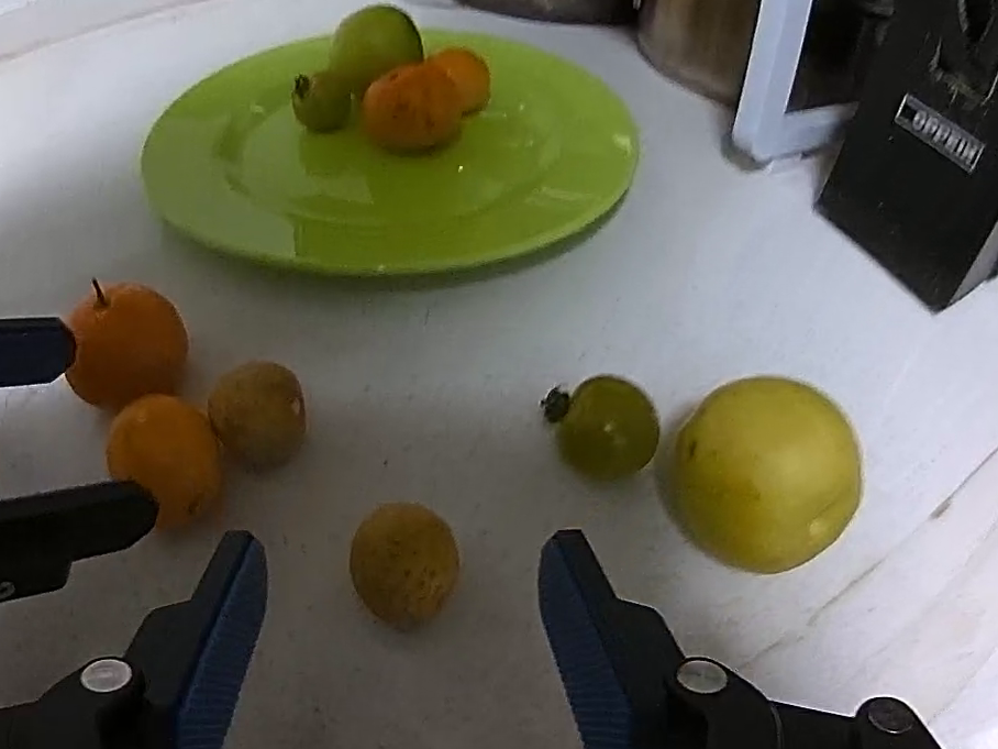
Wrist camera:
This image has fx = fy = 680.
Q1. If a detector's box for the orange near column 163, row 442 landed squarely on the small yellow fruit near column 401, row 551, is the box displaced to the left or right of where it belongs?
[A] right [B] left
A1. A

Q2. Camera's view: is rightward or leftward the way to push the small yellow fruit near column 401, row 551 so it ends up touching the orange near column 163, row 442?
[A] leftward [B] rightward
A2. A

